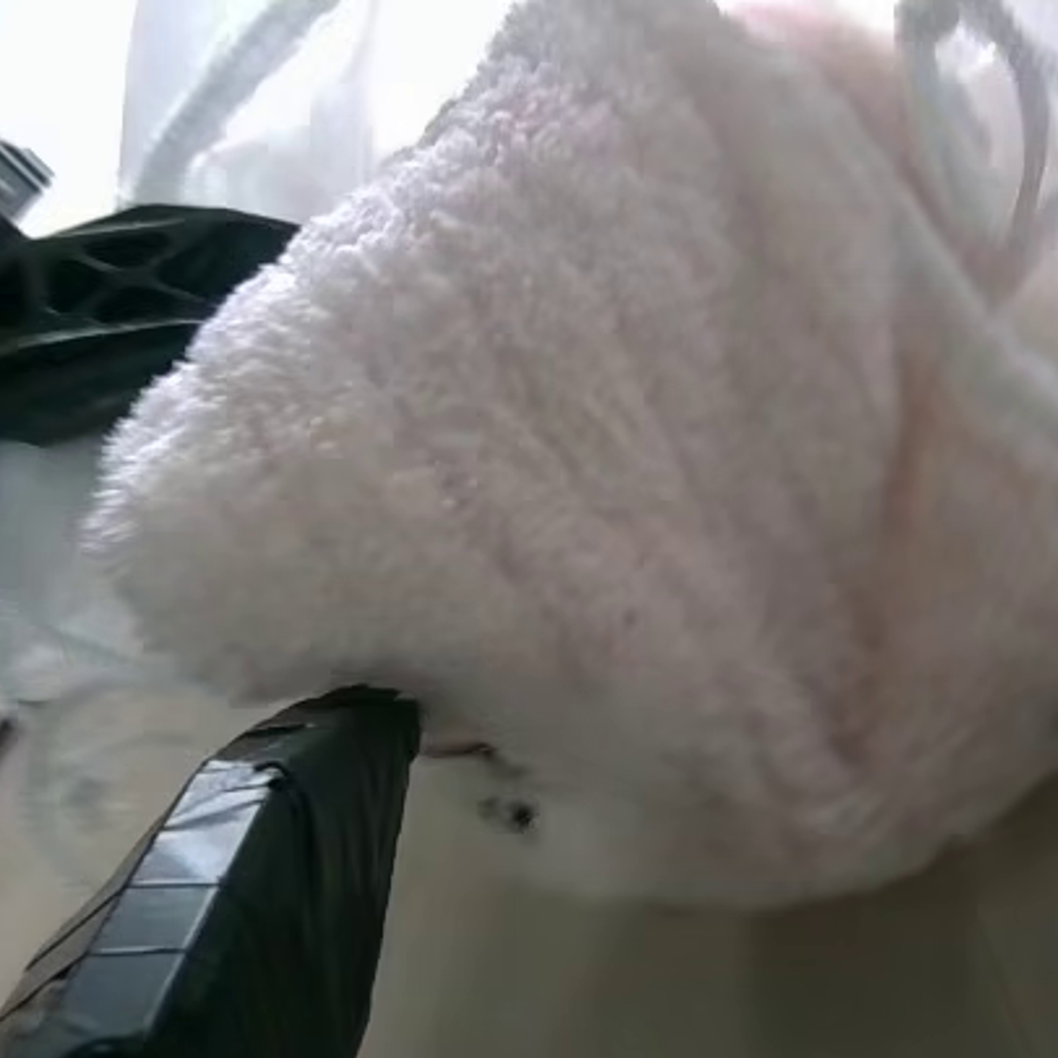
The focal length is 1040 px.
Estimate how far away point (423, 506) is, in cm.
8.0
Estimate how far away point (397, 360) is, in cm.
8.2
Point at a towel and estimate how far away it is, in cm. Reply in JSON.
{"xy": [673, 519], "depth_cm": 8.5}
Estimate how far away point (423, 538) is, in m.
0.080
